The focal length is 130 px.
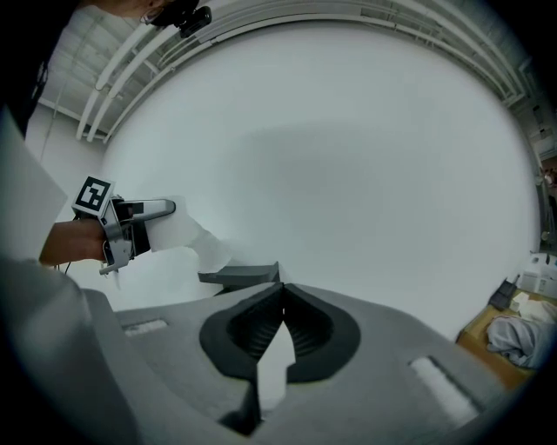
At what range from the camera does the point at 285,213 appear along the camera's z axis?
31.6 cm

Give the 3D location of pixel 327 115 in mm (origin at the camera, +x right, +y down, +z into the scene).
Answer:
(138, -303, 306)

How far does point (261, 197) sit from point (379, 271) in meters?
0.352

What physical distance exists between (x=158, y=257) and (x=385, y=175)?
31.44 inches

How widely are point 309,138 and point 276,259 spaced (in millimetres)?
327

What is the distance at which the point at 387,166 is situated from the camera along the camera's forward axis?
0.271 m

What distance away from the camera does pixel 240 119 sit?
1.173 feet

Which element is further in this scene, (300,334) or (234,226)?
(234,226)

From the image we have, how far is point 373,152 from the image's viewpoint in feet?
0.916

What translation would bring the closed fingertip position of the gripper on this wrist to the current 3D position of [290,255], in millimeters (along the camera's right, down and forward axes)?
(33, 31, 204)

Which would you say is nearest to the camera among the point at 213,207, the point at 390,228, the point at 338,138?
the point at 390,228

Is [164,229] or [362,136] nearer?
[164,229]

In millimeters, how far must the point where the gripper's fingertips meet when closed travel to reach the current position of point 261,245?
221

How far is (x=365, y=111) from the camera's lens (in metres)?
0.284

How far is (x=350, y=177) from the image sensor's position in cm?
29.0

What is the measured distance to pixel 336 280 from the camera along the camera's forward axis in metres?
0.286

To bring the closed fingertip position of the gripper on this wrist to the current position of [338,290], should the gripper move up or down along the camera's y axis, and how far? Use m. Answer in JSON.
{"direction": "down", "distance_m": 0.121}

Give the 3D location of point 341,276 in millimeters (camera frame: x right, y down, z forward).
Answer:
(149, 136, 284)

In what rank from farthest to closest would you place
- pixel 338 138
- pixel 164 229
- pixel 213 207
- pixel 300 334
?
pixel 213 207
pixel 338 138
pixel 164 229
pixel 300 334

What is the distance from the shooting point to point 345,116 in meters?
0.296

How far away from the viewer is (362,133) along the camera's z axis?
0.286 meters

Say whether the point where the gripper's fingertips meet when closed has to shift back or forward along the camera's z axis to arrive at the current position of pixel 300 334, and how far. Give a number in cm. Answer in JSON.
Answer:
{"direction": "back", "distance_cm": 2.8}

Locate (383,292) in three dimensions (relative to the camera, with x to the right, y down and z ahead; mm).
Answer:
(266, 186, 259)

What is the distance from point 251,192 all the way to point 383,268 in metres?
0.388

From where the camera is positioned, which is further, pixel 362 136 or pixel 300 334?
pixel 362 136

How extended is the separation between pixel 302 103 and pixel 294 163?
0.709 feet

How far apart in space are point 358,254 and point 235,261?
0.311 m
